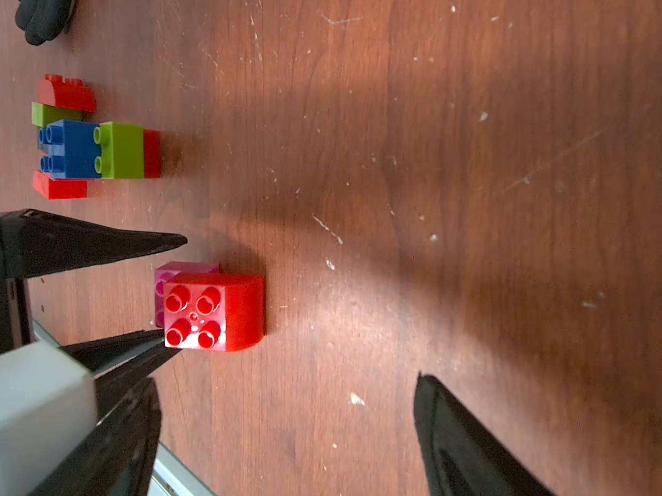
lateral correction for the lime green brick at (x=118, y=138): Left
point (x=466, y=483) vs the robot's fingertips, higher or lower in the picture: Lower
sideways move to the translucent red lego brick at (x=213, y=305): 3.6 cm to the left
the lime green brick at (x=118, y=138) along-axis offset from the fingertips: 12.8 cm
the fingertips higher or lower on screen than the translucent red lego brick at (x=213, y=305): Lower
